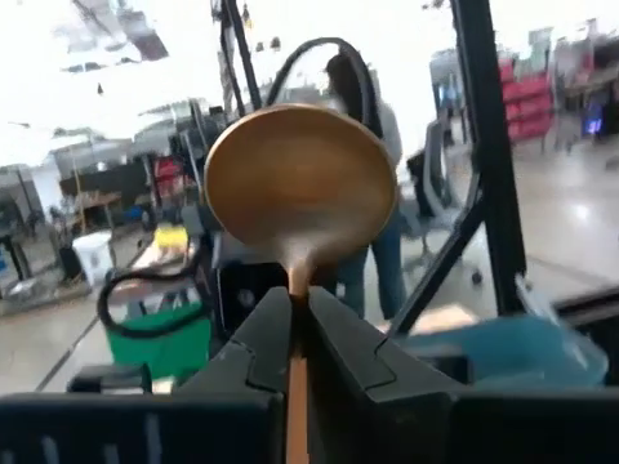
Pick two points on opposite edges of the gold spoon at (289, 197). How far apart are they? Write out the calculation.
Physical span: about 3.9 cm
Edge pixels: (244, 243), (361, 125)
Span in pixels = sqrt((361 - 244)^2 + (243 - 125)^2) = 166 px
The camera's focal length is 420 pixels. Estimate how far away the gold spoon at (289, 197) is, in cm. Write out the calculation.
Depth = focal length * physical span / span in pixels = 420 * 3.9 / 166 = 9.9 cm
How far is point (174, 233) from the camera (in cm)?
232.7
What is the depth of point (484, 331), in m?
0.532
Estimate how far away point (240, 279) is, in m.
0.220
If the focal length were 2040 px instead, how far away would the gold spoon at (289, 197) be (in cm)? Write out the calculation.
Depth = focal length * physical span / span in pixels = 2040 * 3.9 / 166 = 47.9 cm
